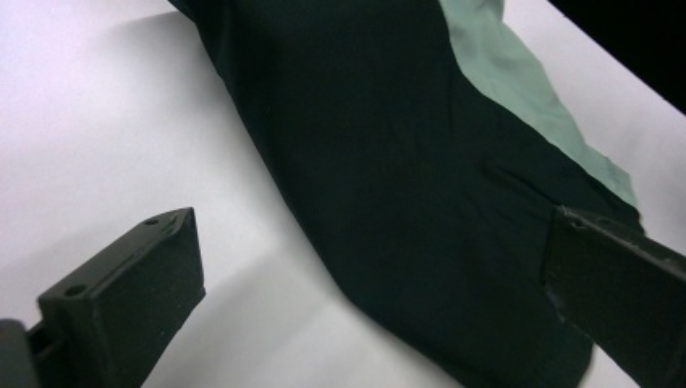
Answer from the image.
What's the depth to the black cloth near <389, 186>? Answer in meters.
0.174
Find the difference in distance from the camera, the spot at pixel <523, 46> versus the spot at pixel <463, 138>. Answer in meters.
0.085
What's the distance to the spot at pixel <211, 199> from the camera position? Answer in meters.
0.144
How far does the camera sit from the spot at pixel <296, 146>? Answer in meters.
0.163
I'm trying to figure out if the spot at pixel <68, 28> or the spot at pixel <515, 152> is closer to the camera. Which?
spot at pixel <68, 28>
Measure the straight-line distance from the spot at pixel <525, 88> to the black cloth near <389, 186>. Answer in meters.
0.168
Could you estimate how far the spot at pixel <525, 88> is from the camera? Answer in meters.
0.267
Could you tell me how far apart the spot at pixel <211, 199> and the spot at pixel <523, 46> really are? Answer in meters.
0.287
